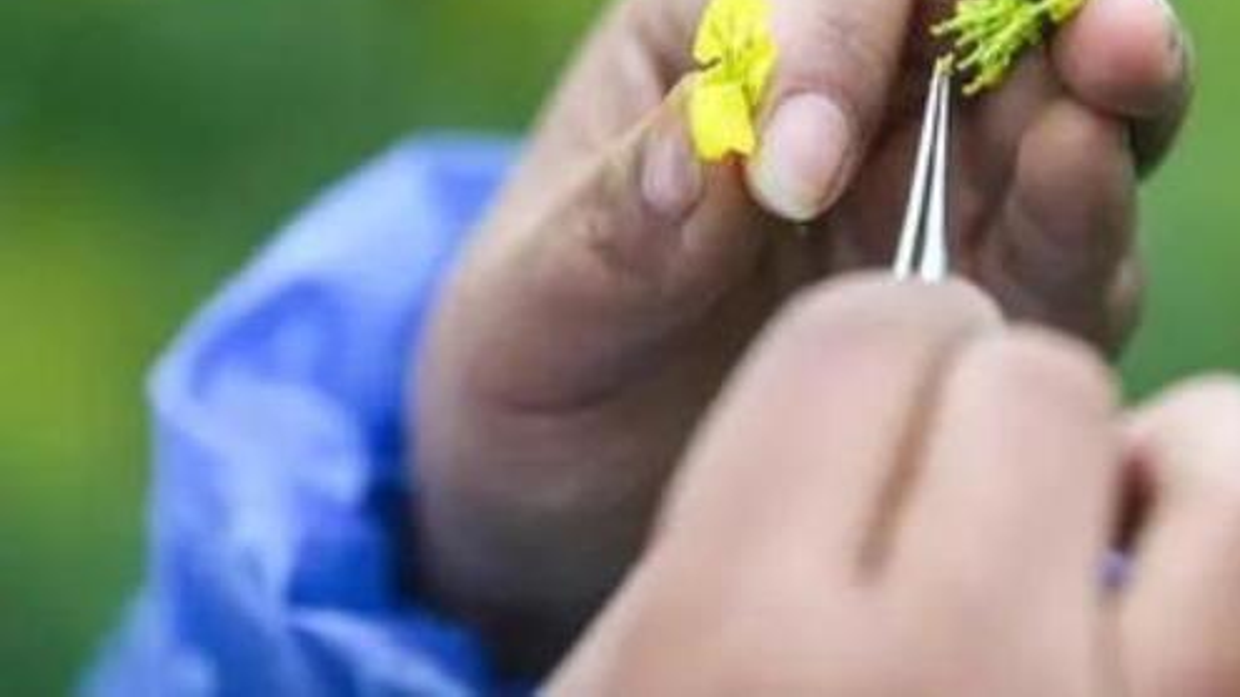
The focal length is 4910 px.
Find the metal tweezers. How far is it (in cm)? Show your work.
Position in the image: (928, 189)
Endpoints: (918, 282), (943, 58)
Size in the image = sqrt((943 - 918)^2 + (282 - 58)^2) = 225 px
Actual size: about 2.9 cm
Distance = focal length * actual size / size in the image = 4910 * 2.9 / 225 = 63.3 cm
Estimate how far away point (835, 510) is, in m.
0.494
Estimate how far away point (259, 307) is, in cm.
90.1
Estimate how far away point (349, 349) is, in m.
0.895
